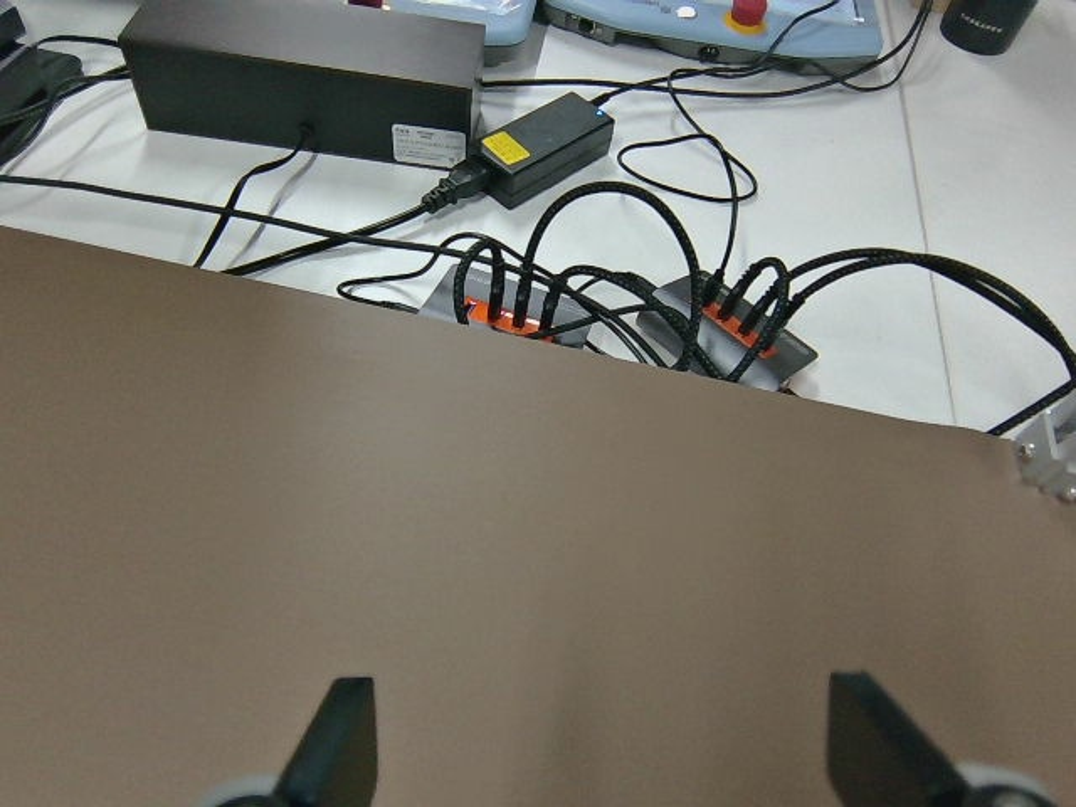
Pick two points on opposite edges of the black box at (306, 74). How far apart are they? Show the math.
Actual span: about 21.7 cm
Opposite edges: (123, 49), (478, 98)
Apparent span = sqrt((478 - 123)^2 + (98 - 49)^2) = 358 px
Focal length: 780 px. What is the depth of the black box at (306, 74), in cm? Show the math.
Depth = focal length * actual span / apparent span = 780 * 21.7 / 358 = 47.3 cm
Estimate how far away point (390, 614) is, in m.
0.290
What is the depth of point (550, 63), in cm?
63.2
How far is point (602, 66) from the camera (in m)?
0.638
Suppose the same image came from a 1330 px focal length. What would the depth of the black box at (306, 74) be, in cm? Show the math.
Depth = focal length * actual span / apparent span = 1330 * 21.7 / 358 = 80.6 cm
